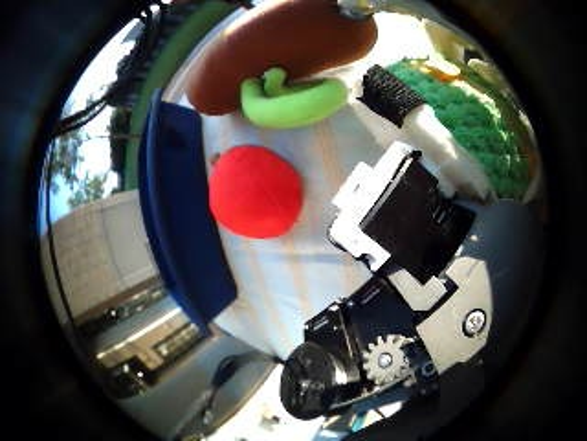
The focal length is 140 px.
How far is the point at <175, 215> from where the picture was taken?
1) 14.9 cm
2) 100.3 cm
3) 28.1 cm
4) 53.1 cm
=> 1
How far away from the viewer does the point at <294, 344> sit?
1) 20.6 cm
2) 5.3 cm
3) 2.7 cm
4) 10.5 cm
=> 1
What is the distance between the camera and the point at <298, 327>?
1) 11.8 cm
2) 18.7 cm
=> 2
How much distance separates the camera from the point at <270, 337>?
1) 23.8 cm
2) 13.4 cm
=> 1
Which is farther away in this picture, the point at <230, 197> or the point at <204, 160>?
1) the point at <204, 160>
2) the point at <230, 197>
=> 1
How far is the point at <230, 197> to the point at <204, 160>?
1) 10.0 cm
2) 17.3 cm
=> 2
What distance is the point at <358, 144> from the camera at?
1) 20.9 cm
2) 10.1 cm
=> 2
